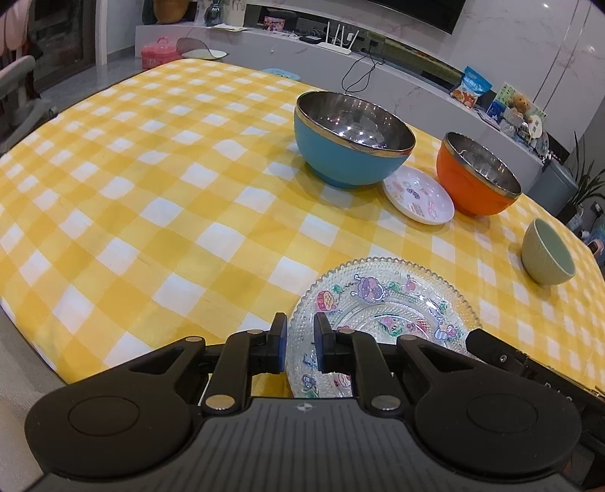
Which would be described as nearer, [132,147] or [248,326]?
[248,326]

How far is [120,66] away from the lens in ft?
4.89

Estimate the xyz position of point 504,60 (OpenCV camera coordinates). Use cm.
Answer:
(123.8, -116.4, 106.5)

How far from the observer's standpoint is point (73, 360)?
12.6cm

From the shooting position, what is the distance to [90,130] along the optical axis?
0.890ft

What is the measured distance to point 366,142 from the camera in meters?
0.29

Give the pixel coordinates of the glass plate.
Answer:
[386,303]

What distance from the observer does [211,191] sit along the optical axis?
0.24 metres

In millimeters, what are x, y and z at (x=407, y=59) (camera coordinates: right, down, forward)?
(666, -1197, 1370)

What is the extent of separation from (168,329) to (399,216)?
23.8cm

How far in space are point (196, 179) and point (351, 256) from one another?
0.523ft

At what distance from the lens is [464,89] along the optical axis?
4.248ft

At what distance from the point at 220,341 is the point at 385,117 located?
0.28 meters

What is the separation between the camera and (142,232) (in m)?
0.20

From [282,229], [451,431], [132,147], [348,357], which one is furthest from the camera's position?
[132,147]

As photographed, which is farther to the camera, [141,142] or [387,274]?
[141,142]

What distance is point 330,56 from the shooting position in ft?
4.34

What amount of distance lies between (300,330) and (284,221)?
4.22 inches
